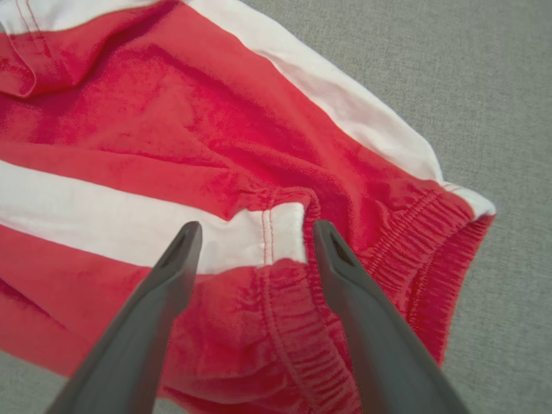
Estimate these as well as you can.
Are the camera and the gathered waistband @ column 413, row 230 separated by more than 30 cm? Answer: no
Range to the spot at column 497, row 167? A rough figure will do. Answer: 17 cm.
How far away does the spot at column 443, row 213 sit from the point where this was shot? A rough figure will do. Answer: I'd say 12 cm.
